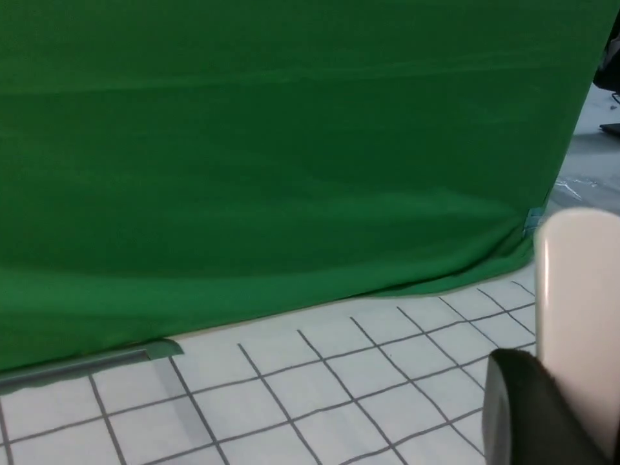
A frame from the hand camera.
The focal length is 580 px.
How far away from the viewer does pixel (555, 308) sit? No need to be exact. 111 mm
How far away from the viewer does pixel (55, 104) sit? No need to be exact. 290 mm
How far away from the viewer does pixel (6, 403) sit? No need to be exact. 321 mm
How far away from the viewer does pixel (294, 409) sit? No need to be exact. 348 mm
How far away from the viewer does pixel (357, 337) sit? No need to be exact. 417 mm
